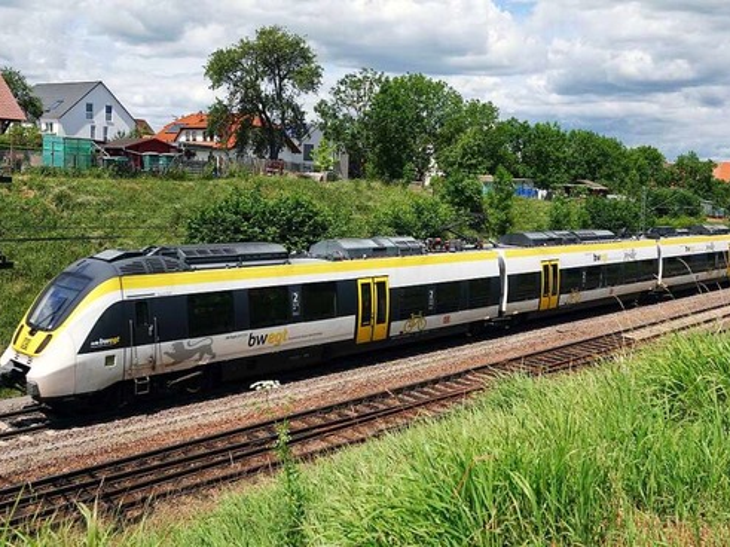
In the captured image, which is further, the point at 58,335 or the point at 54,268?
the point at 54,268

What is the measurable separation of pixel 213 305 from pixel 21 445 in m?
4.44

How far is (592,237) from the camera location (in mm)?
28773

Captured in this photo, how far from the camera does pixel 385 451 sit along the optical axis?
844 cm

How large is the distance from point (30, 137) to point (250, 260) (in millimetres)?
43412

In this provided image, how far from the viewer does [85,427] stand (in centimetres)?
1549

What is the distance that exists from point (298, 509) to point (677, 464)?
3.26 meters

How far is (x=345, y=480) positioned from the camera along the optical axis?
23.3ft

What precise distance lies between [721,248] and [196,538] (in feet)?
101

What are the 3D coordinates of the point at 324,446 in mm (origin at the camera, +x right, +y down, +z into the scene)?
(-698, 3029, 13917)

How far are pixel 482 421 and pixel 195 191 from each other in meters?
34.2

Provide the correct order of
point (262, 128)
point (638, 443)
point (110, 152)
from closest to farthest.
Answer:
1. point (638, 443)
2. point (110, 152)
3. point (262, 128)

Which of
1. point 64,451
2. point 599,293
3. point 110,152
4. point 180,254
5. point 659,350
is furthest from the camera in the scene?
point 110,152

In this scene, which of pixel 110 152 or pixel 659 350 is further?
pixel 110 152

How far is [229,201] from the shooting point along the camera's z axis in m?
30.1

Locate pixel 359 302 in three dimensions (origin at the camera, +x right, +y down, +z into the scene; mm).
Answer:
(-141, 711, 19498)

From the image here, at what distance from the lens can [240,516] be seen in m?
8.38

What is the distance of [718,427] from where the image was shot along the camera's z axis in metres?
6.75

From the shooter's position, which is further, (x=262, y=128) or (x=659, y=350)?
(x=262, y=128)

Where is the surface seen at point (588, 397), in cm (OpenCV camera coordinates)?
(236, 131, 829)

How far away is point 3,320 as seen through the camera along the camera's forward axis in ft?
77.1

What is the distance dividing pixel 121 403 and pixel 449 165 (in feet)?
194

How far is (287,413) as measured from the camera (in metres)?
15.8
